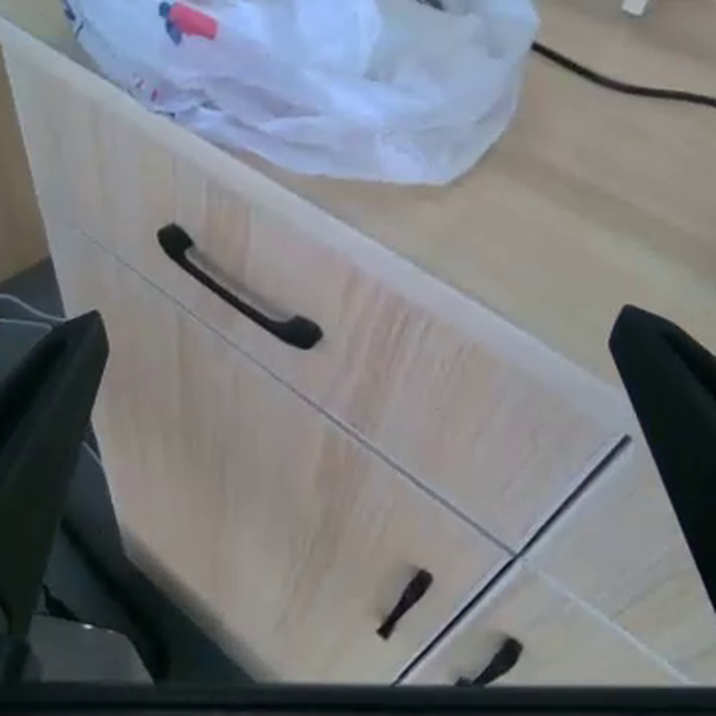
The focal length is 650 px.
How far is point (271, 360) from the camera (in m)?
0.426
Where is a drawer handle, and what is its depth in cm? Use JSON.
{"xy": [299, 331], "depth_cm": 37.3}
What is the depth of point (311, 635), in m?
0.740
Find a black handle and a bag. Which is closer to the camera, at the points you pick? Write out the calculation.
Black handle: at (506, 657), depth: about 45.0 cm
Bag: at (360, 88), depth: about 26.3 cm
Comparison: 26.3 < 45.0
Closer: bag
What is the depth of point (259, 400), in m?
0.469
